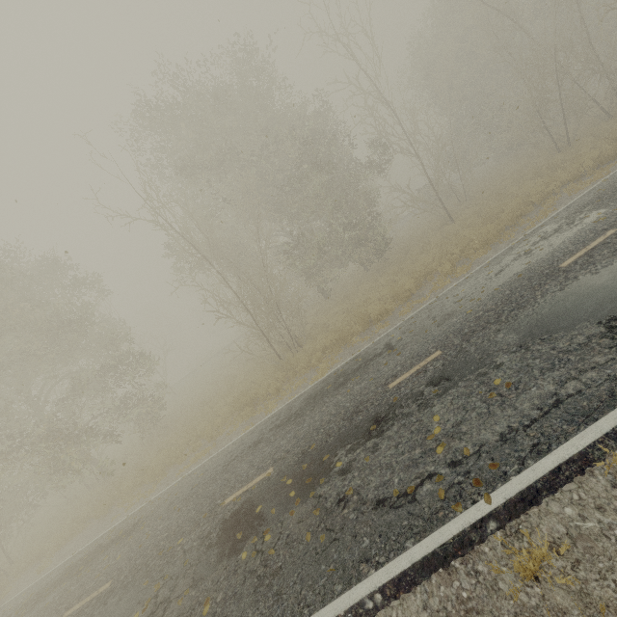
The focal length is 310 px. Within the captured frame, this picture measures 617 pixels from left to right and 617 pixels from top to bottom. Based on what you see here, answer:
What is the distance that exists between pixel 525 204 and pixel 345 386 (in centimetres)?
1195

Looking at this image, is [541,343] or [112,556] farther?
[112,556]

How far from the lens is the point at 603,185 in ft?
33.5

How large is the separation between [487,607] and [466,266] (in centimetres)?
1096

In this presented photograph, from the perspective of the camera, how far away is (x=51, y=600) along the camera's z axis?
8.97m

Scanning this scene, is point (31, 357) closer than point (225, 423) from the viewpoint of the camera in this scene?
No

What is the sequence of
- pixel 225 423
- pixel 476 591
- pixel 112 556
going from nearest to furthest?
pixel 476 591, pixel 112 556, pixel 225 423

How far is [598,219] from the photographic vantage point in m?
8.23

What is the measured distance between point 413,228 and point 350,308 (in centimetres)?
1614

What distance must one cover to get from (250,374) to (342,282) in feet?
40.3

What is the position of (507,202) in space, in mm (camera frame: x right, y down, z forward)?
(9947, -5274, 15414)

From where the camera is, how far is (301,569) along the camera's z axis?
15.4 ft

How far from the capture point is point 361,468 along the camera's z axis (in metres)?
5.72

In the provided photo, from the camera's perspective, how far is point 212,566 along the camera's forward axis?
5.93m

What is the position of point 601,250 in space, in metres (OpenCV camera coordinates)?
(6.55, -1.30, 6.90)

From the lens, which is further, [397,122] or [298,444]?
[397,122]

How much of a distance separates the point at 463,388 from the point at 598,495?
2.51 meters

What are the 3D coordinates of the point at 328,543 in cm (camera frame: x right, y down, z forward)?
(31, 365, 480)

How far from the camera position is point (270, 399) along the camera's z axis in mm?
13086

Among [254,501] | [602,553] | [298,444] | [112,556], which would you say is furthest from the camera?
[112,556]

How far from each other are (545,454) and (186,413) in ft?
69.7

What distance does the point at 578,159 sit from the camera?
44.8 feet

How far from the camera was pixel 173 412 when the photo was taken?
76.1 feet
